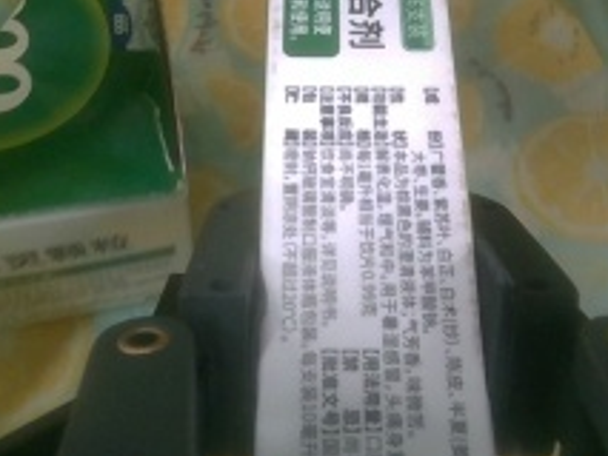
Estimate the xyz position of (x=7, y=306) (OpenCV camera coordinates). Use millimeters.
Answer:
(-77, 20, 160)

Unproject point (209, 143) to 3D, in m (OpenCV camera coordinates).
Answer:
(-0.032, -0.029, 0.211)

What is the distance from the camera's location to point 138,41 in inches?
5.38

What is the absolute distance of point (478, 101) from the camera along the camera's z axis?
0.235 m

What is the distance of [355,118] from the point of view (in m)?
0.079

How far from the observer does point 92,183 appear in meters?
0.124

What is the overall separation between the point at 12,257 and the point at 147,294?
0.049m

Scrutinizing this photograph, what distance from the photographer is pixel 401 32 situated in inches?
3.29

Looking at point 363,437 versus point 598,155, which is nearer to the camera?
point 363,437

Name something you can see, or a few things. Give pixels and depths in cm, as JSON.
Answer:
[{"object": "silver-sided green box", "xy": [49, 115], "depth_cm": 12.8}]

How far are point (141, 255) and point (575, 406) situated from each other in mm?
106

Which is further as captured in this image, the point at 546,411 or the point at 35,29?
the point at 35,29

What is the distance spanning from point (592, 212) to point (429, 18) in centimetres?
16.4

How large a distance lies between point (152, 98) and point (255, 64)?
0.100 m

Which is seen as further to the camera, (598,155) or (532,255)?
(598,155)

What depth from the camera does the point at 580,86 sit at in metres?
0.245

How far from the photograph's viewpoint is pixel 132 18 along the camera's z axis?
0.455ft

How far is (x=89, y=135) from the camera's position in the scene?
5.02 inches
